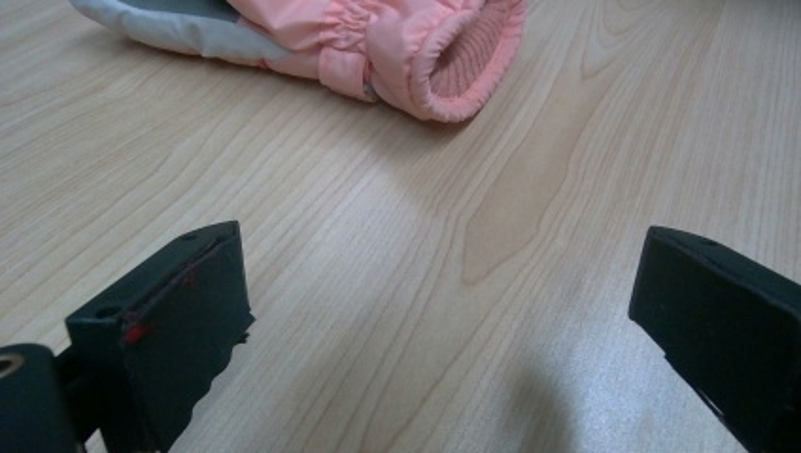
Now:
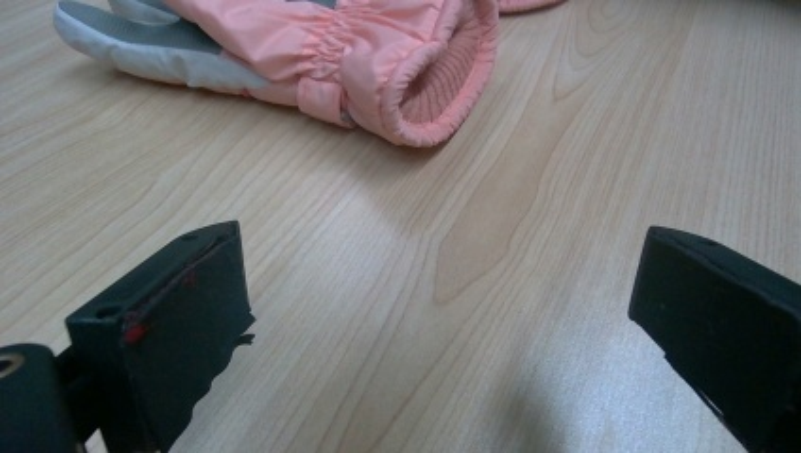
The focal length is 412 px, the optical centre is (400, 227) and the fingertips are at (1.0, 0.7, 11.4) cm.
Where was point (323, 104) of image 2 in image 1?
[346, 76]
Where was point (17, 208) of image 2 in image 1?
[28, 178]
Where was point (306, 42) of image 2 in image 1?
[329, 9]
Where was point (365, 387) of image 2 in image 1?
[393, 369]
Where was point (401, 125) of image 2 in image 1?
[429, 98]
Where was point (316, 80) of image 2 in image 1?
[339, 50]
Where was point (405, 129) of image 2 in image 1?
[433, 102]
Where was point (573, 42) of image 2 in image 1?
[601, 19]
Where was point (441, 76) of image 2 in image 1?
[469, 49]
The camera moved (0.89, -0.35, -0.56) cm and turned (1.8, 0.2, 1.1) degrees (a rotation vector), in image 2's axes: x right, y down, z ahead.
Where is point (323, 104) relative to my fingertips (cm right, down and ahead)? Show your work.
In image 1: (346, 76)
Lens distortion: small
Corrected for the turn = (346, 76) rotated by (-1.8, -0.2, -1.1) degrees = (342, 92)
Disparity in x = 342 − 323 = 19 px
Pixels from centre = 342 − 400 = -58 px
Depth = (focal length × move right − pixels from centre × move ahead) ÷ disparity = (412 × 0.89 − (-58) × (-0.56)) ÷ 19 = (366.68 − 32.48) ÷ 19 = 334.2 ÷ 19 = 17.6 cm
Right of the camera = (x − centre x) × depth ÷ focal length = (323 − 400) × 17.6 ÷ 412 = -3.3 cm
Down from the camera = (y − centre y) × depth ÷ focal length = (104 − 227) × 17.6 ÷ 412 = -5.3 cm
Offset = (right, down, depth) − fingertips = (-3.3, -5.3, 17.6) − (1.0, 0.7, 11.4) = (-4.3, -6.0, 6.2) cm
Between the fingers? no
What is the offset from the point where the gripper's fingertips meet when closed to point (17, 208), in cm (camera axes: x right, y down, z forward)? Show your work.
In image 1: (28, 178)
Lens distortion: small
Corrected for the turn = (28, 178) rotated by (-1.8, -0.2, -1.1) degrees = (26, 198)
Disparity in y = 198 − 208 = -10 px
Pixels from centre = 198 − 227 = -29 px
Depth = (focal length × move down − pixels from centre × move ahead) ÷ disparity = (412 × (-0.35) − (-29) × (-0.56)) ÷ (-10) = (-144.2 − 16.24) ÷ (-10) = -160.44 ÷ (-10) = 16.0 cm
Right of the camera = (x − centre x) × depth ÷ focal length = (17 − 400) × 16.0 ÷ 412 = -14.9 cm
Down from the camera = (y − centre y) × depth ÷ focal length = (208 − 227) × 16.0 ÷ 412 = -0.7 cm
Offset = (right, down, depth) − fingertips = (-14.9, -0.7, 16.0) − (1.0, 0.7, 11.4) = (-15.9, -1.4, 4.6) cm
Between the fingers? no
